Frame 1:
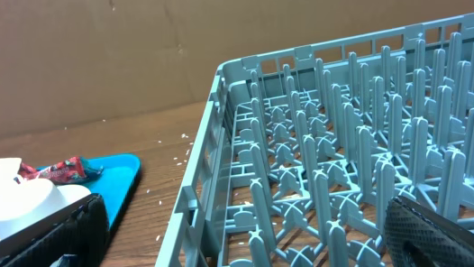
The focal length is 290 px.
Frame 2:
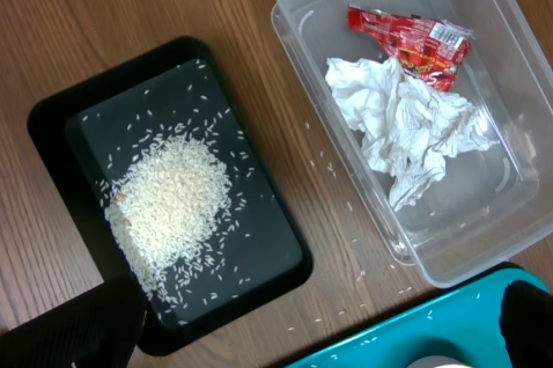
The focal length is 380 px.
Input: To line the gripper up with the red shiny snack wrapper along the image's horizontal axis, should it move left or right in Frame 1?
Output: left
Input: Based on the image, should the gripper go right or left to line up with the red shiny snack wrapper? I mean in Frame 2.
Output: right
